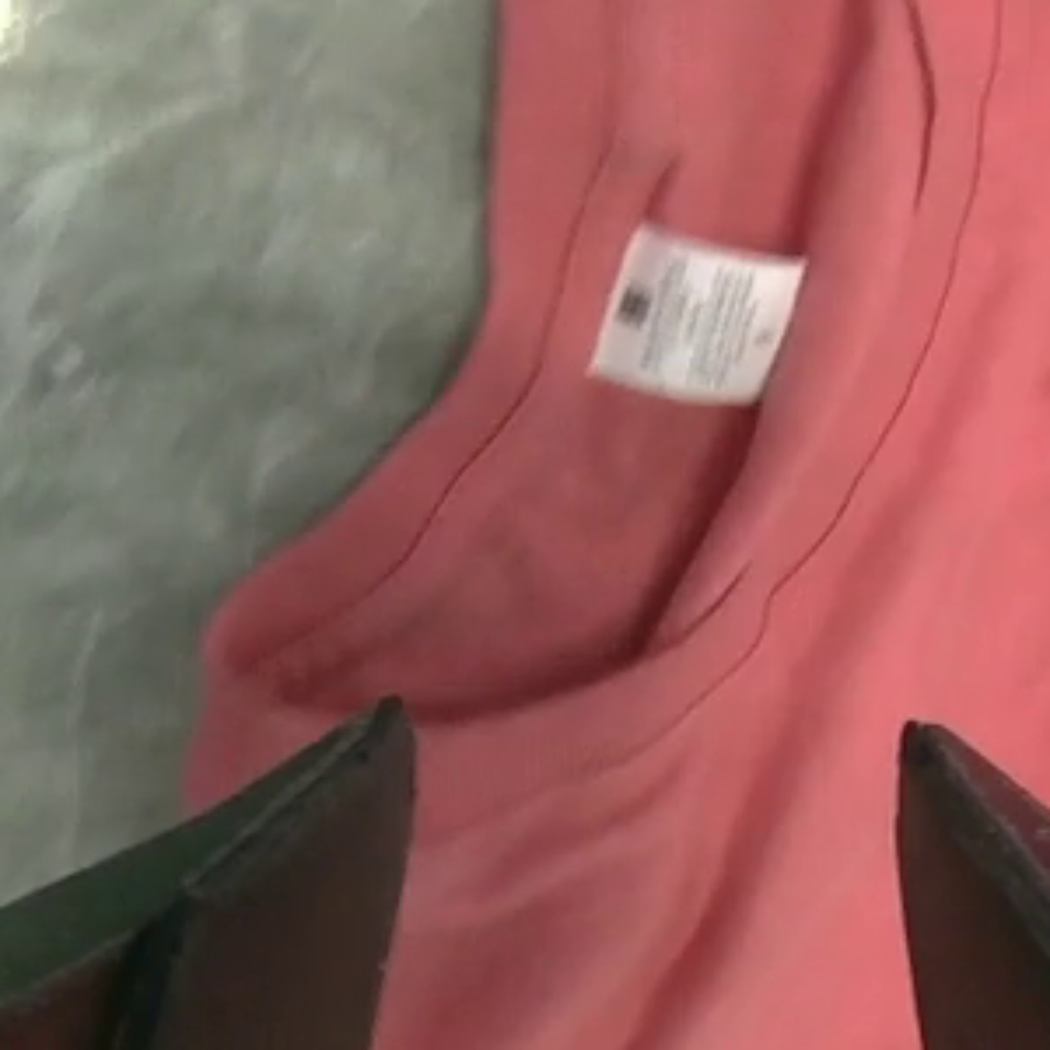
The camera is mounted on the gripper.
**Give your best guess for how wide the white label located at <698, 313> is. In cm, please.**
Looks like 3.0 centimeters.

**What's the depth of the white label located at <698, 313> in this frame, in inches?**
It's 9.0 inches away.

